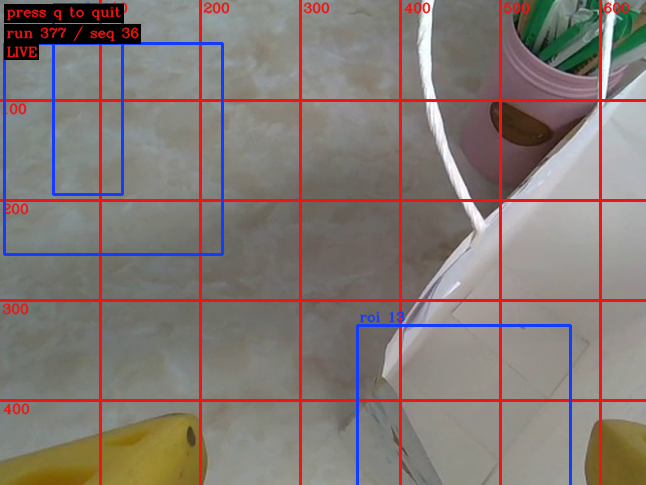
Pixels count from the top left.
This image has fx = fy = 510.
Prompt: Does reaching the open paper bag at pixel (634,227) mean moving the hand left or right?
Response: right

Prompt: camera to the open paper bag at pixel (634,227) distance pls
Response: approx. 324mm

